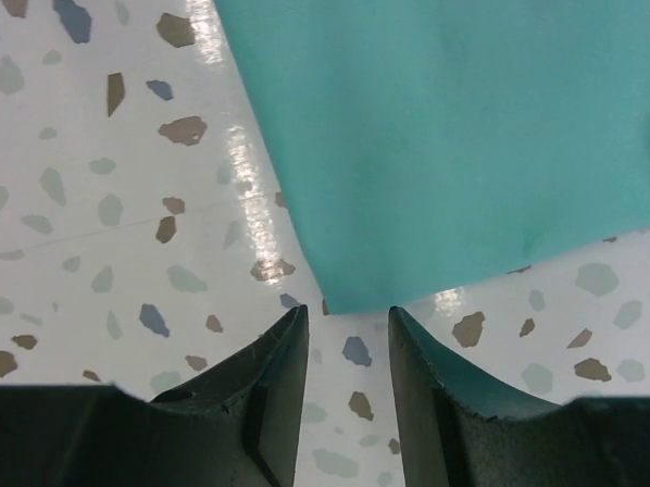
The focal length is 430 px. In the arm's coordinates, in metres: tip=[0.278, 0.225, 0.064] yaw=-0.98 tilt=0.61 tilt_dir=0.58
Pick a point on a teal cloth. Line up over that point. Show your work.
Teal cloth: at (457, 140)
Spot straight below the gripper: (347, 277)
Offset right in the picture ≈ 0.047 m
Offset up in the picture ≈ 0.060 m
Picture right, in the arm's axes = (cos(yaw), sin(yaw)) = (cos(-0.98), sin(-0.98)) = (0.557, -0.830)
Picture up, in the arm's axes = (-sin(yaw), cos(yaw)) = (0.830, 0.557)
Move = offset right × picture right + offset up × picture up = 0.047 × (0.557, -0.830) + 0.060 × (0.830, 0.557) = (0.076, -0.006) m
New position = tip + move = (0.278, 0.225) + (0.076, -0.006) = (0.354, 0.219) m
Distance to move = √(0.076² + (-0.006)²) = 0.076 m
Lined up already (within 0.02 m)? 0.076 ≥ 0.02, so no
